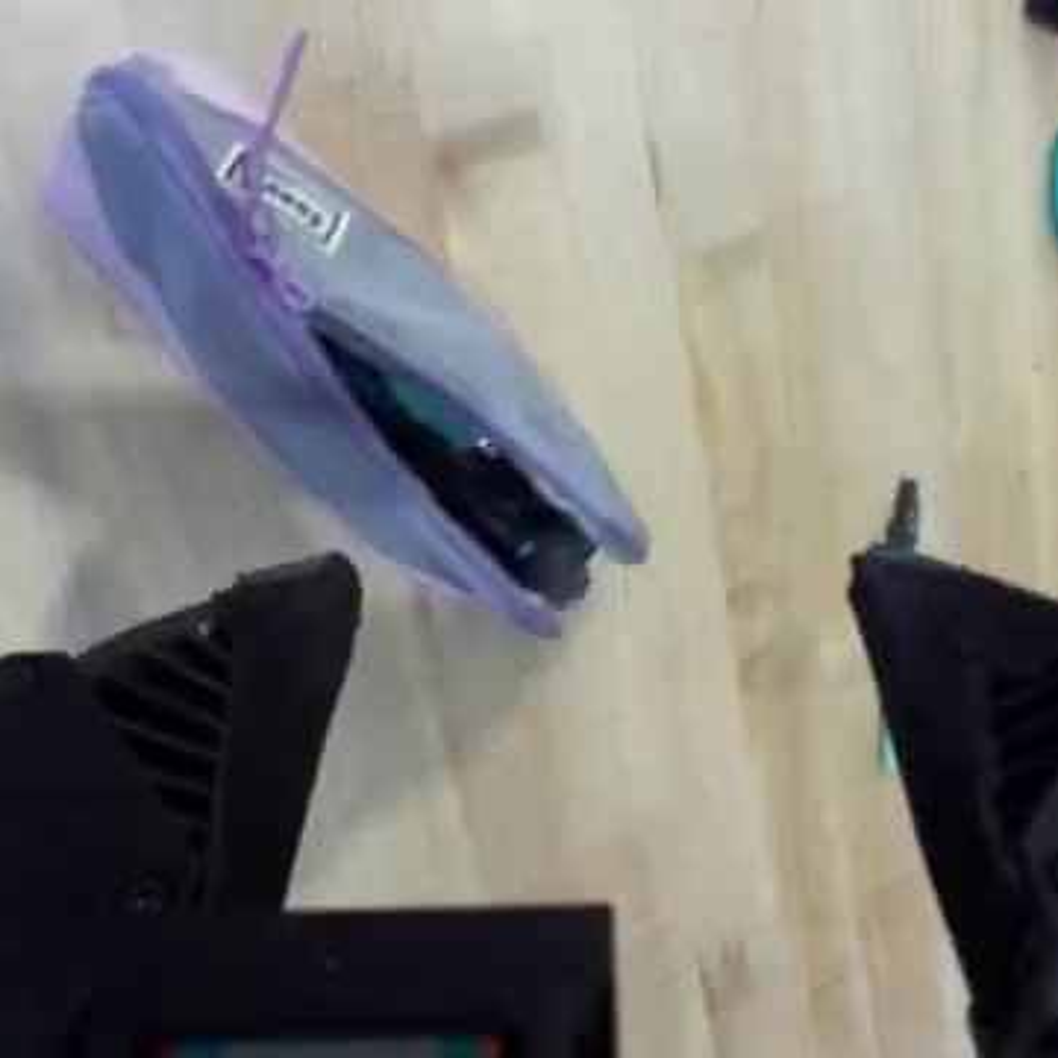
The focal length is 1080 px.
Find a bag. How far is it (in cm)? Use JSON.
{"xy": [307, 310], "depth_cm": 29.0}
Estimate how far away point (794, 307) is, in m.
0.468
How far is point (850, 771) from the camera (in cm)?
52.6
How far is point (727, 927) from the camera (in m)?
0.511
